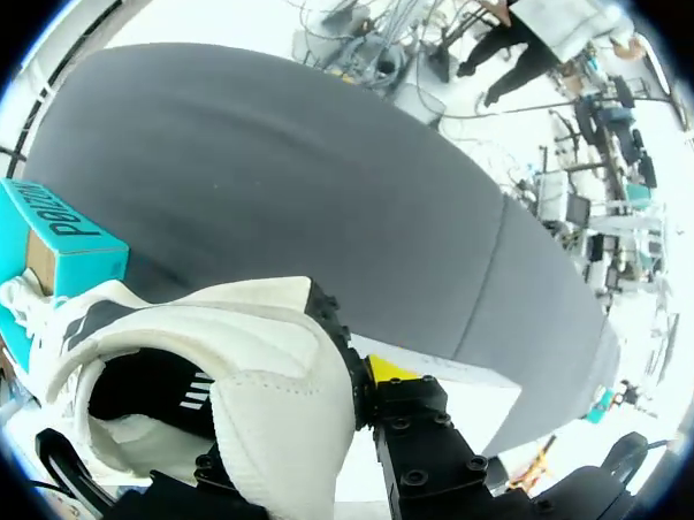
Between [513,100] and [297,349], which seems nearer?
[297,349]

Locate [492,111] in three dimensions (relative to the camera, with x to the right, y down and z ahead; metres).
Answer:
(1.074, -1.104, 1.310)

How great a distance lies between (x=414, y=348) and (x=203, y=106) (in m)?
0.525

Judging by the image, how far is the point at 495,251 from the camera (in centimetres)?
41.5

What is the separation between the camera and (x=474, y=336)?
41.4 centimetres

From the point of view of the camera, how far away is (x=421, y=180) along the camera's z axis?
1.199ft

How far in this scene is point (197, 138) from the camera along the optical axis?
0.276 m

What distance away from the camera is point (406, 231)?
36.3cm

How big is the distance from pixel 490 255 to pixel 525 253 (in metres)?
0.130

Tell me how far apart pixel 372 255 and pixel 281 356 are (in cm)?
29.3

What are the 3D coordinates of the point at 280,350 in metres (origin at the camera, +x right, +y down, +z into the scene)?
(-0.020, 0.027, 0.069)

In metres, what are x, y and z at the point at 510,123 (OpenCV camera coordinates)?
(1.288, -1.076, 1.366)

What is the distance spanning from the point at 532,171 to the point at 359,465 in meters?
2.099

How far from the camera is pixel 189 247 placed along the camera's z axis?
0.939 feet

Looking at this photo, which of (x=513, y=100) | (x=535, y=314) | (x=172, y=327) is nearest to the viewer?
(x=172, y=327)

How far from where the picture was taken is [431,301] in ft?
1.252

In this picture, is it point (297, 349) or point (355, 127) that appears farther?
point (355, 127)

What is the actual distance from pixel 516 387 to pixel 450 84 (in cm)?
121.4

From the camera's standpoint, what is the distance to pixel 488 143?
130.6 cm

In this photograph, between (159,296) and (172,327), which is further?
(159,296)

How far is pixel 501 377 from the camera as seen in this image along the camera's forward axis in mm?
384

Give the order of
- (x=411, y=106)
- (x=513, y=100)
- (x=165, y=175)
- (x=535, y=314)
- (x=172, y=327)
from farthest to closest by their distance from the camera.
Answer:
(x=513, y=100), (x=411, y=106), (x=535, y=314), (x=165, y=175), (x=172, y=327)

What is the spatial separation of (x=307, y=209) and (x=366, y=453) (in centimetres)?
35.8
